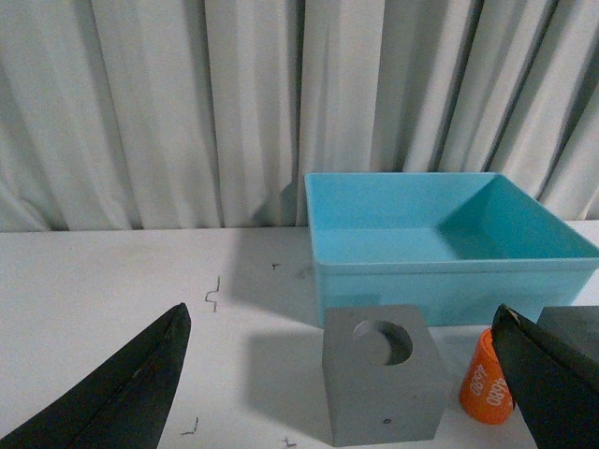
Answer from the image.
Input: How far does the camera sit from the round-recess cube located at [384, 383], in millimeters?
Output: Roughly 280mm.
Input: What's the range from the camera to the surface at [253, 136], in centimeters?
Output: Maybe 53.4cm.
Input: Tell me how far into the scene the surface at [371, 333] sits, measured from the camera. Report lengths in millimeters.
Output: 338mm or so.
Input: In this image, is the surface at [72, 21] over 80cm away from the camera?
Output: No
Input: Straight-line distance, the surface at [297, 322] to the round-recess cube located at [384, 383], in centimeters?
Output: 18.0cm
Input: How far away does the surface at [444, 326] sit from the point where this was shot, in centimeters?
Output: Around 44.1cm.
